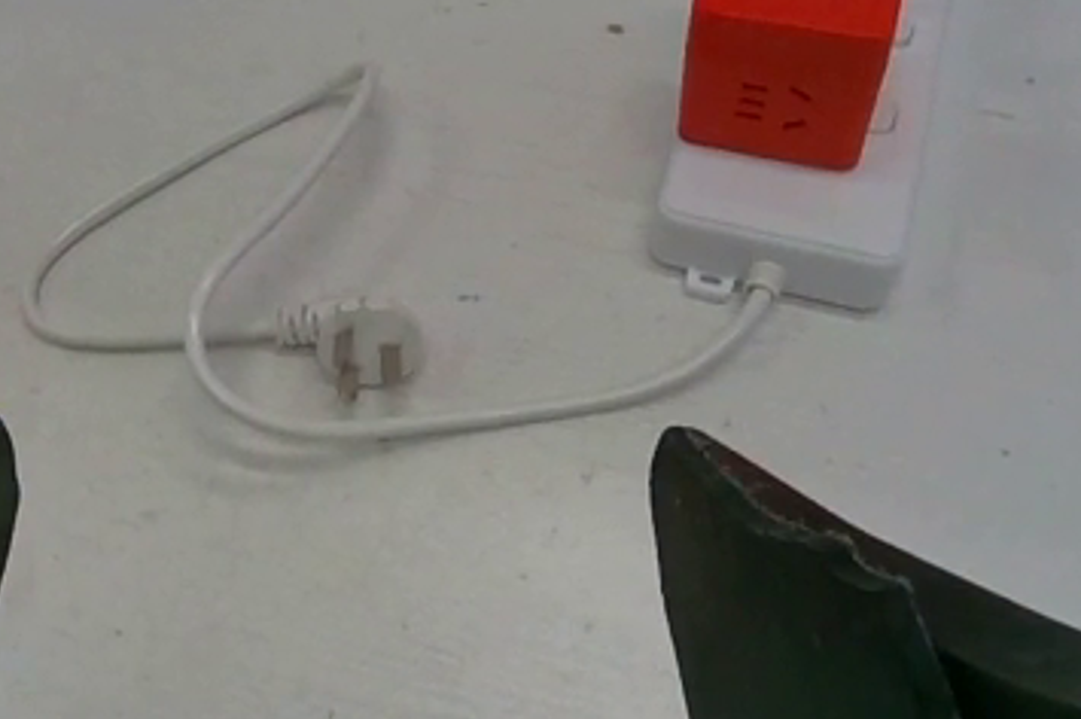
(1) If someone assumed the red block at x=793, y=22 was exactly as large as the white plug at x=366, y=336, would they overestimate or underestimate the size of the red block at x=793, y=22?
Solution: Underestimate.
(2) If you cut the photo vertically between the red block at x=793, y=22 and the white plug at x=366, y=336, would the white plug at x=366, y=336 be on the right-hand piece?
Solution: No.
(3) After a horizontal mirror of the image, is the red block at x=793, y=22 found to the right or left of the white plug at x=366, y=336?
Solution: Left.
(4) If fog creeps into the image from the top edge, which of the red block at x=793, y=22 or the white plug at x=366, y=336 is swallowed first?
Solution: The red block.
